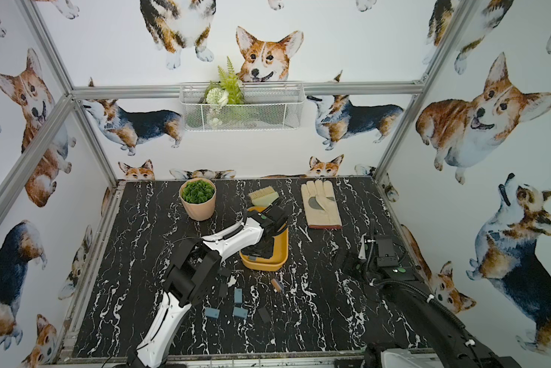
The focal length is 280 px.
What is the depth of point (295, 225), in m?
1.09
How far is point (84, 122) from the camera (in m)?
1.01
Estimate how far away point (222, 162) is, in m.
1.23
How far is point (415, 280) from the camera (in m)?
0.59
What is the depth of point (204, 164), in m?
1.23
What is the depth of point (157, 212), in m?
1.14
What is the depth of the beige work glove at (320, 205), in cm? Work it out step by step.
Actual size ≈ 12.9 cm
Opposite edges: (305, 208), (336, 202)
Apparent size = sqrt((336 - 305)^2 + (208 - 202)^2) = 32 px
Distance = focal length * actual size / apparent size = 280 * 12.9 / 32 = 112.9 cm
